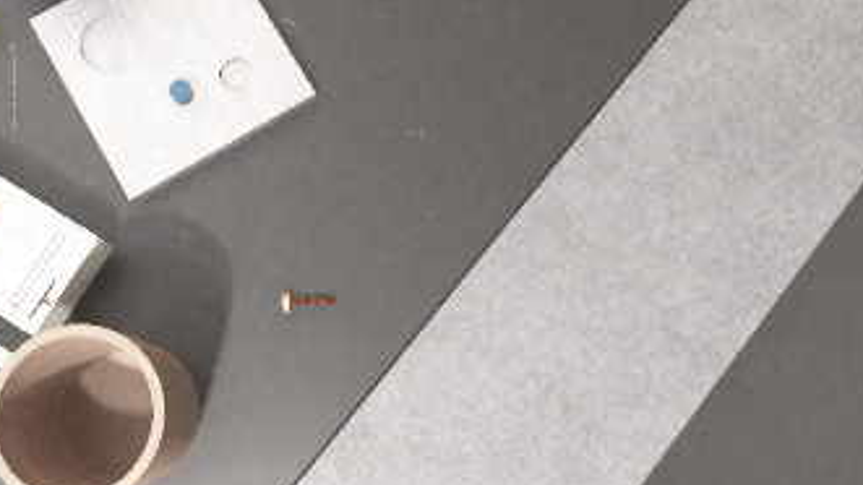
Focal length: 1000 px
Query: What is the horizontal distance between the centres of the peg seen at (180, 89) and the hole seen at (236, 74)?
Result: 33 millimeters
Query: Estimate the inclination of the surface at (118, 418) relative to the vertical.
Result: 90 deg
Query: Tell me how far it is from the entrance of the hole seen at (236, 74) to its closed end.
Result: 7 millimeters
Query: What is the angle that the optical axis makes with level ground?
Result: 80 deg
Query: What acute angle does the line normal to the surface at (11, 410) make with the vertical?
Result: 89 deg
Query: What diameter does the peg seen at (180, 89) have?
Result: 13 millimeters
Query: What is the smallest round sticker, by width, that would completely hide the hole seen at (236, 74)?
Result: 20 millimeters
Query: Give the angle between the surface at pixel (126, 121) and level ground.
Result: 0 deg
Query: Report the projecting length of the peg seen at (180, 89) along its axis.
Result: 10 millimeters
